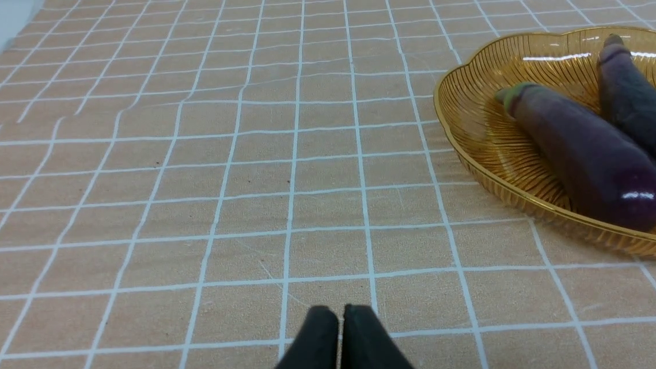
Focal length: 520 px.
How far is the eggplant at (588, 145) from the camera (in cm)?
30.2
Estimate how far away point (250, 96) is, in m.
0.454
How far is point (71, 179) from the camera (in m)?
0.376
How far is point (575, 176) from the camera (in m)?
0.302
